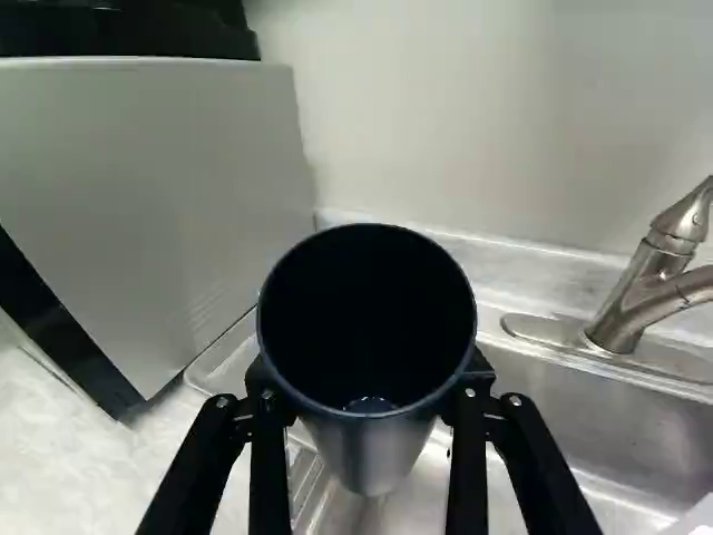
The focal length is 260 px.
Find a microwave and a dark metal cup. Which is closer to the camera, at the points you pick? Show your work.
Microwave: pixel (168, 211), depth ≈ 23.3 cm
Dark metal cup: pixel (367, 328), depth ≈ 16.7 cm
Compare the depths: 16.7 < 23.3
Closer to the camera: dark metal cup
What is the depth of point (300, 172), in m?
0.40
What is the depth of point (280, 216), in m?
0.38
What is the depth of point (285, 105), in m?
0.34
